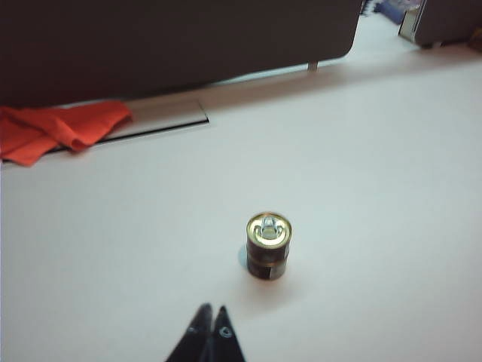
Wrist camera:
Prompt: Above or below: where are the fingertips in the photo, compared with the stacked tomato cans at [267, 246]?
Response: The fingertips appear below the stacked tomato cans at [267, 246] in the photo.

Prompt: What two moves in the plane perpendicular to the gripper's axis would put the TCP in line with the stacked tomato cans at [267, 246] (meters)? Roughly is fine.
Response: Go 0.03 meters right and 0.17 meters down.

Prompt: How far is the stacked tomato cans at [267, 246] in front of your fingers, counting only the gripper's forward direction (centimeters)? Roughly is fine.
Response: 24 centimeters or so.

